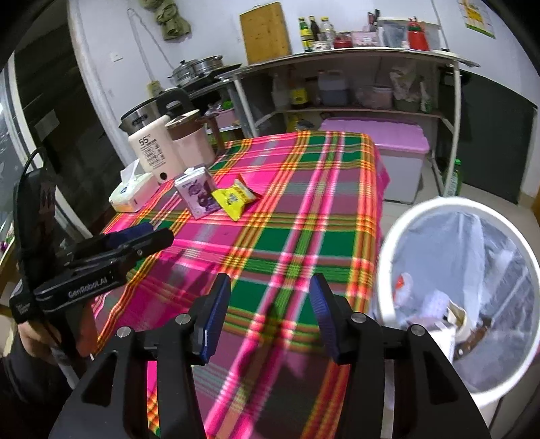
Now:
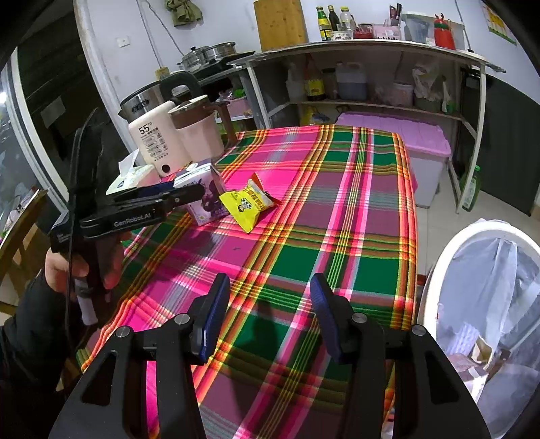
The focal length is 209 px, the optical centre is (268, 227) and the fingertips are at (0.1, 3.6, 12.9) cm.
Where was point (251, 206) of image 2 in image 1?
[237, 199]
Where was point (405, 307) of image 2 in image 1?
[363, 266]
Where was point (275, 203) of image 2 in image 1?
[257, 197]
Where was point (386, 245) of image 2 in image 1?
[347, 221]
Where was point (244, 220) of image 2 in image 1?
[232, 211]
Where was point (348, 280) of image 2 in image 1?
[314, 248]
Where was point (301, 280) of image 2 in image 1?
[278, 251]
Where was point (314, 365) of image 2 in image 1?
[289, 313]
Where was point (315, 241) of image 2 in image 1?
[288, 223]
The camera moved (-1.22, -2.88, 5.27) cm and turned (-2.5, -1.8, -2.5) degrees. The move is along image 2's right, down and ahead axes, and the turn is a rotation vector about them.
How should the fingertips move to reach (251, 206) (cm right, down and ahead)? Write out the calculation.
In image 1: (237, 199)
Lens distortion: small
With the camera's turn undone = (237, 199) rotated by (2.5, 1.8, 2.5) degrees = (245, 189)
Disparity in y = 189 - 206 = -17 px
Pixels from centre = 189 - 227 = -38 px
Depth = (focal length * move down - pixels from centre * move ahead) / disparity = (209 * (-2.88) - (-38) * 5.27) / (-17) = (-601.92 - (-200.26)) / (-17) = -401.66 / (-17) = 23.6 cm
Right of the camera = (x - centre x) * depth / focal length = (251 - 268) * 23.6 / 209 = -1.9 cm
Down from the camera = (y - centre y) * depth / focal length = (206 - 227) * 23.6 / 209 = -2.4 cm
From the fingertips = (right, down, depth) - fingertips = (-1.9, -2.4, 23.6) - (0.1, 3.6, 12.9) = (-2.0, -6.0, 10.7) cm
Would the fingertips close on that exact spot? no
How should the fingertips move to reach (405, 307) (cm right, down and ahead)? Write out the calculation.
In image 1: (363, 266)
Lens distortion: too large to triangulate
Depth ≈ 12.7 cm
Right of the camera ≈ 10.7 cm
Down from the camera ≈ 6.2 cm
From the fingertips = (right, down, depth) - fingertips = (10.7, 6.2, 12.7) - (0.1, 3.6, 12.9) = (10.6, 2.6, -0.2) cm
Would the fingertips close on that exact spot? no
